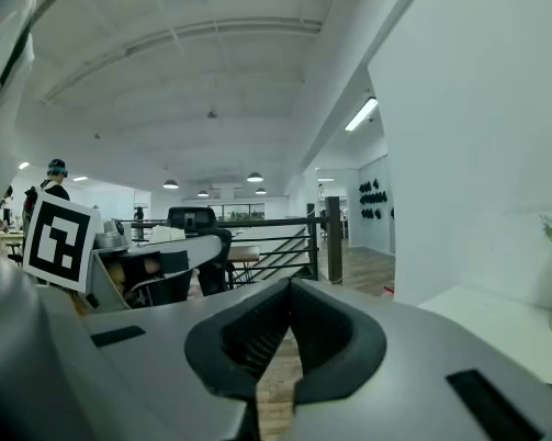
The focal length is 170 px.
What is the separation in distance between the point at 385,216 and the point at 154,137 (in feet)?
20.76

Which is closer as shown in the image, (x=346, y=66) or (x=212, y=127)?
(x=346, y=66)

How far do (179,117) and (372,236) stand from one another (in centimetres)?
552.4

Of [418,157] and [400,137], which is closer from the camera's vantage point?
[418,157]

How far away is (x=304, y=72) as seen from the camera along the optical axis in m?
2.16

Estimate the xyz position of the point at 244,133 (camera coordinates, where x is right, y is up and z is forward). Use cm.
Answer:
(-94.1, 243.6, 427.1)

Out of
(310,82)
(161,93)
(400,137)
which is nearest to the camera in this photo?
(400,137)

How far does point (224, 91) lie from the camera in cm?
260.4

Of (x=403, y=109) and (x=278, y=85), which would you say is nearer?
(x=403, y=109)

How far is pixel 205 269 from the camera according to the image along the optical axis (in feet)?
3.50

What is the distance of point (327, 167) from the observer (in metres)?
4.04

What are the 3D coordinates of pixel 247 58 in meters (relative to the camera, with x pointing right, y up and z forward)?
(-0.511, 2.460, 1.855)

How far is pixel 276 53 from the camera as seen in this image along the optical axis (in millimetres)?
1760

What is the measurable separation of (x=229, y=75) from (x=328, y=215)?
2847 mm

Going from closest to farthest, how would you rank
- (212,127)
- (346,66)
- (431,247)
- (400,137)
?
(431,247) → (400,137) → (346,66) → (212,127)

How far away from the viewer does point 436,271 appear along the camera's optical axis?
524mm

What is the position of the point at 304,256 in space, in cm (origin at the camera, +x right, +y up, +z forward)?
(37.9, -48.7, 221.4)

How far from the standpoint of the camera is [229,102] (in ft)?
9.70

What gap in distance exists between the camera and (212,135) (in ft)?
13.79

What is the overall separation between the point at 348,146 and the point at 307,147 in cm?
212.7

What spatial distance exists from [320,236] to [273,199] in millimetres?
2578

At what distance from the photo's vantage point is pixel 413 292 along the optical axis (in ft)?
2.16

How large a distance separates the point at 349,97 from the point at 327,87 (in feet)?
1.34
